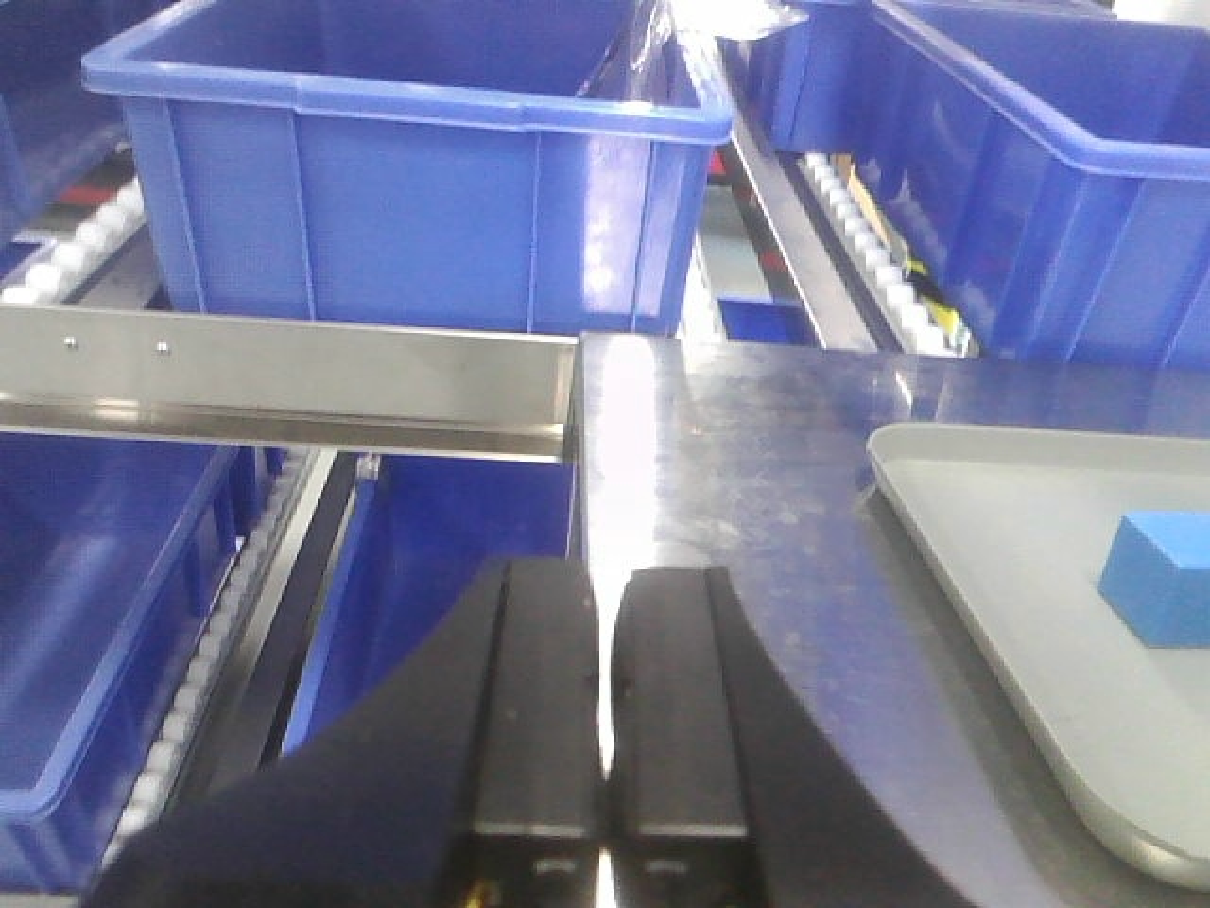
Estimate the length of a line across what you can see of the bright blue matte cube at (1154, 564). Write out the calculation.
Real size: about 4.7 cm
Endpoints: (1154, 511), (1154, 646)
Size in pixels = 646 - 511 = 135 px
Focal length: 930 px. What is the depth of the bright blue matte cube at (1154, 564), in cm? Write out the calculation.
Distance = focal length * real size / size in pixels = 930 * 4.7 / 135 = 32.4 cm
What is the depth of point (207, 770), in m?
0.937
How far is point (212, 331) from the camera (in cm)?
57.5
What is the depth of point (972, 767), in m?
0.285
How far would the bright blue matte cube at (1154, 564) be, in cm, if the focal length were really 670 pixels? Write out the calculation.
Distance = focal length * real size / size in pixels = 670 * 4.7 / 135 = 23.3 cm
